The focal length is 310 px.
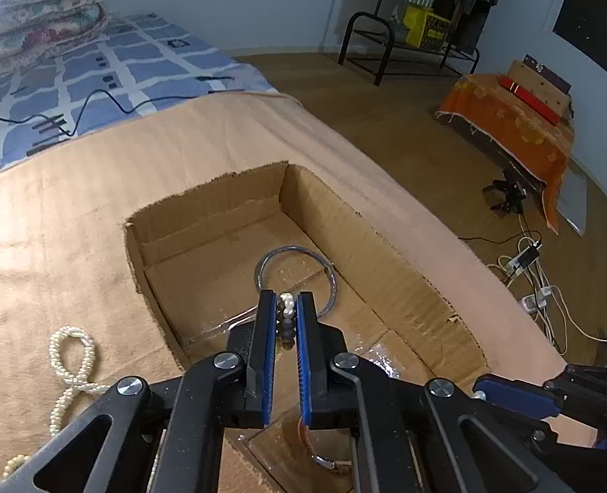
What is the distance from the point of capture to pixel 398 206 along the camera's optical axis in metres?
0.378

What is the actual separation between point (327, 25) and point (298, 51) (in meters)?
0.289

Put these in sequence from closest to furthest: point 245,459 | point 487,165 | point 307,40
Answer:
1. point 245,459
2. point 487,165
3. point 307,40

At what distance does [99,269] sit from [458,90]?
5.300 feet

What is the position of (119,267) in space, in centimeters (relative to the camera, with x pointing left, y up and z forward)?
(16.5, -2.1, 24.4)

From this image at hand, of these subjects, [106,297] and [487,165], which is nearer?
[106,297]

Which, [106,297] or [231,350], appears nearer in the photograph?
[231,350]

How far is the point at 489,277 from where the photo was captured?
0.343 meters

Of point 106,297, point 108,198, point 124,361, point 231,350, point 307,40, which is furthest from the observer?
point 307,40

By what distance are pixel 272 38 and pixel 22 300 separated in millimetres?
1842

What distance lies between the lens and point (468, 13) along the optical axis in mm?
1371

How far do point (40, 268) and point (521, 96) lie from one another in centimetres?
197.9

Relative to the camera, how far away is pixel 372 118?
1.266 metres

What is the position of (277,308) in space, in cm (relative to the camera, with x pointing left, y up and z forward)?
(1.0, -2.4, 11.6)

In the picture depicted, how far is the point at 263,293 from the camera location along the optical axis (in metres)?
0.117

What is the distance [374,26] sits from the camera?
1.666m

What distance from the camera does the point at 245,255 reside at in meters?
0.276

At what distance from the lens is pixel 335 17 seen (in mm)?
1626

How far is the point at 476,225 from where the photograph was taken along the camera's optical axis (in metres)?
0.941

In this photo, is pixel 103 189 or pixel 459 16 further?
pixel 459 16

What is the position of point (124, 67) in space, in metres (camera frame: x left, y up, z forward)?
(0.405, 0.403, 0.531)

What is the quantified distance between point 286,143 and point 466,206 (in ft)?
2.780

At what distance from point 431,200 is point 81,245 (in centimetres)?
97.9
